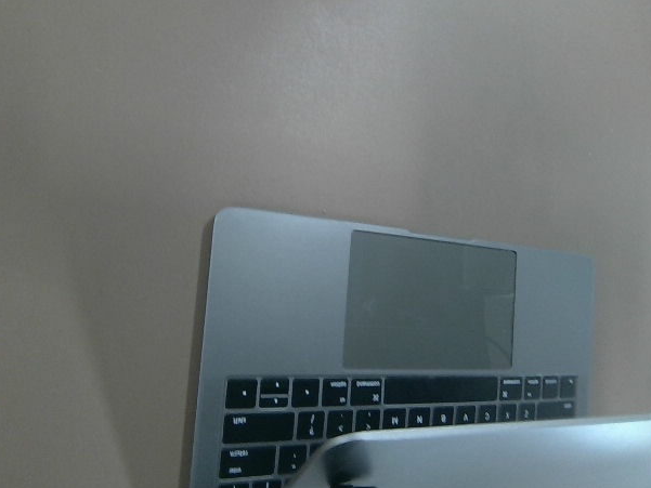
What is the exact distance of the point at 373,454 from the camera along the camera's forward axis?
16.0cm

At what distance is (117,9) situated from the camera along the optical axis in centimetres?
26.3

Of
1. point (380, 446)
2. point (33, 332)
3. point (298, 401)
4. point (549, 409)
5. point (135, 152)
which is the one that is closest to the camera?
point (380, 446)

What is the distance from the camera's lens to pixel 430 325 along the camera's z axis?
332 mm

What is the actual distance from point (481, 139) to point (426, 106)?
0.052 m

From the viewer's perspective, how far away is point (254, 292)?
282mm

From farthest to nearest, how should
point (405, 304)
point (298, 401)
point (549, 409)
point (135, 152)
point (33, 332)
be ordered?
point (549, 409), point (405, 304), point (298, 401), point (135, 152), point (33, 332)

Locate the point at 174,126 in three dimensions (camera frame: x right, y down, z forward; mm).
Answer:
(-82, -65, 274)

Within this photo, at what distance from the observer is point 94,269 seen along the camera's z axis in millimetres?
255

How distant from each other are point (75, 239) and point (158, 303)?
0.172 ft

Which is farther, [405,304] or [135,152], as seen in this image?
[405,304]

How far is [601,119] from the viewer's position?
1.396ft

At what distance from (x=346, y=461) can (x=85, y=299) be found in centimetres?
16.3

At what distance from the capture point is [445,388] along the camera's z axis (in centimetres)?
33.5

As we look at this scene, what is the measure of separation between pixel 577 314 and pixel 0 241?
15.28 inches

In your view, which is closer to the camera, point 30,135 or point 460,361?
point 30,135

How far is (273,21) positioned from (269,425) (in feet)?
0.776

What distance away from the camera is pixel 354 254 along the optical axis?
31.0cm

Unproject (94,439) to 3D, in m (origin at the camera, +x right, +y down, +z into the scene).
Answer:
(-0.116, 0.099, 0.252)

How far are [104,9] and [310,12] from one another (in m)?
0.119

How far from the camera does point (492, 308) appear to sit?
1.166 ft

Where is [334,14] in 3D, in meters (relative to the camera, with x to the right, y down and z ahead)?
(0.005, -0.145, 0.319)

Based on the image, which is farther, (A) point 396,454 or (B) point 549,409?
(B) point 549,409
